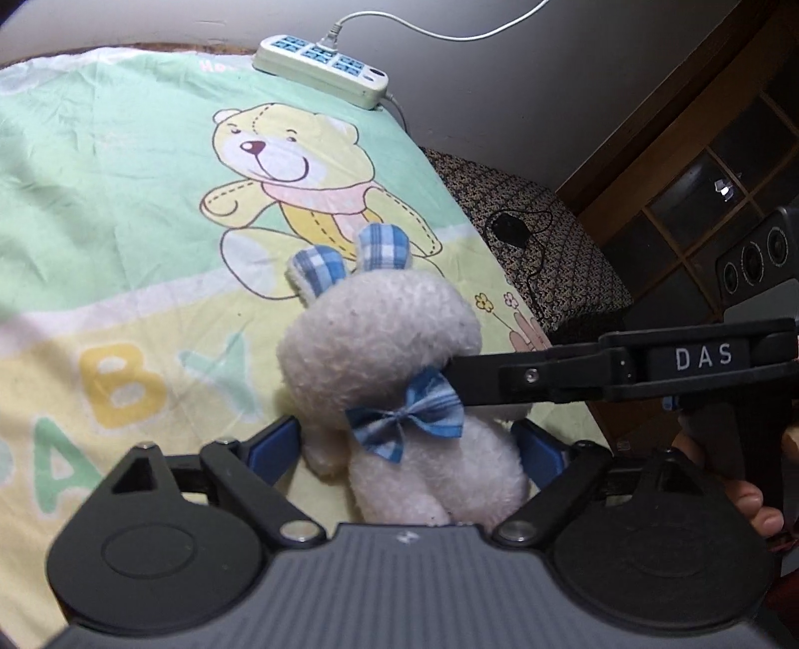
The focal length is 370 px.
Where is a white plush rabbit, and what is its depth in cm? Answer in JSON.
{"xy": [362, 359], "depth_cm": 11.8}
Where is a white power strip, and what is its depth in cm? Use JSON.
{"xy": [295, 59], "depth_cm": 32.2}
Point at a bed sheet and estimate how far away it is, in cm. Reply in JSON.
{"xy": [162, 185], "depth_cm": 18.0}
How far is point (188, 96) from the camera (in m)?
0.236
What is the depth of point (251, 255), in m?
0.192
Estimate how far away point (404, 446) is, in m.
0.124
